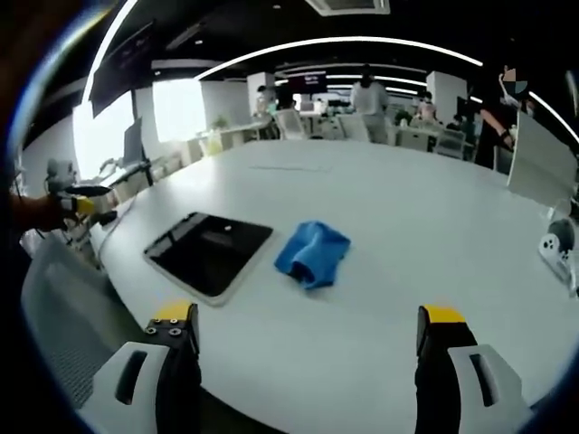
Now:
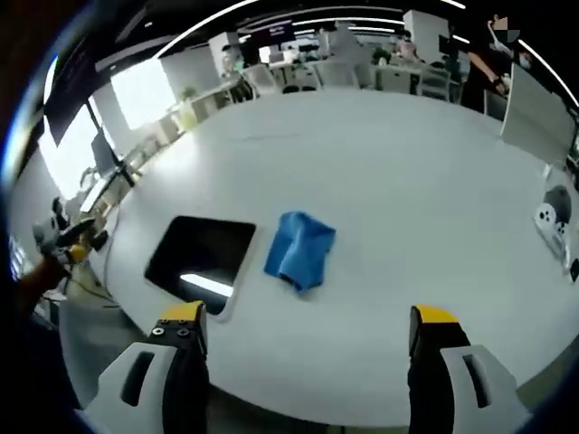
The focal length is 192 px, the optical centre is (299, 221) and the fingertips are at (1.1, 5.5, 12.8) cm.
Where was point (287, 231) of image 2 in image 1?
[302, 237]
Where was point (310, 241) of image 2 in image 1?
[326, 245]
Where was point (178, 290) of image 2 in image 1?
[178, 271]
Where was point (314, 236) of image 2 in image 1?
[330, 241]
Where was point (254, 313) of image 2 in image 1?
[256, 303]
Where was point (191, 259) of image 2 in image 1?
[198, 246]
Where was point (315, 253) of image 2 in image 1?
[329, 256]
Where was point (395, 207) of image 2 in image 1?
[407, 231]
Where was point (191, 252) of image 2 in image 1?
[199, 242]
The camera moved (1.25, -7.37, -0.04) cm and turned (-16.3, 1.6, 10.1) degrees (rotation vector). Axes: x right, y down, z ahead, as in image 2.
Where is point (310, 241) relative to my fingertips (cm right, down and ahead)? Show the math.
In image 1: (326, 245)
Lens distortion: small
Without the rotation = (326, 245) rotated by (16.3, -1.6, -10.1) degrees = (320, 186)
Disparity in y = 186 - 241 = -55 px
Pixels from centre = 186 - 221 = -35 px
Depth = (focal length × move down - pixels from centre × move ahead) / disparity = (192 × (-7.37) - (-35) × (-0.04)) / (-55) = (-1415.04 - 1.4) / (-55) = -1416.44 / (-55) = 25.8 cm
Right of the camera = (x - centre x) × depth / focal length = (310 - 299) × 25.8 / 192 = 1.5 cm
Down from the camera = (y - centre y) × depth / focal length = (241 - 221) × 25.8 / 192 = 2.7 cm
Offset = (right, down, depth) - fingertips = (1.5, 2.7, 25.8) - (1.1, 5.5, 12.8) = (0.4, -2.8, 13.0) cm
If I closed now, would that point be between the fingertips? no
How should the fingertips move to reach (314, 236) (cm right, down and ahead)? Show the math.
In image 1: (330, 241)
Lens distortion: small
Without the rotation = (330, 241) rotated by (16.3, -1.6, -10.1) degrees = (323, 181)
Disparity in y = 181 - 236 = -55 px
Pixels from centre = 181 - 221 = -40 px
Depth = (focal length × move down - pixels from centre × move ahead) / disparity = (192 × (-7.37) - (-40) × (-0.04)) / (-55) = (-1415.04 - 1.6) / (-55) = -1416.64 / (-55) = 25.8 cm
Right of the camera = (x - centre x) × depth / focal length = (314 - 299) × 25.8 / 192 = 2.0 cm
Down from the camera = (y - centre y) × depth / focal length = (236 - 221) × 25.8 / 192 = 2.0 cm
Offset = (right, down, depth) - fingertips = (2.0, 2.0, 25.8) - (1.1, 5.5, 12.8) = (0.9, -3.5, 13.0) cm
If I closed now, would that point be between the fingertips? no
